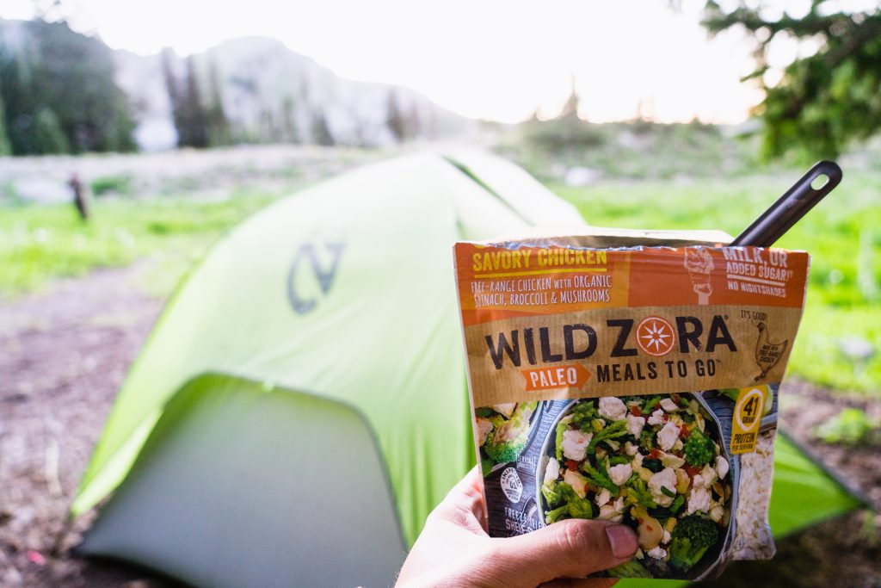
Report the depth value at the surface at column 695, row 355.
That's 0.367 meters.

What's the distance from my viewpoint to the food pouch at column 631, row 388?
It's 0.367 meters away.

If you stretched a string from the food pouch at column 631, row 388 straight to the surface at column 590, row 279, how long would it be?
It's about 0.056 meters.

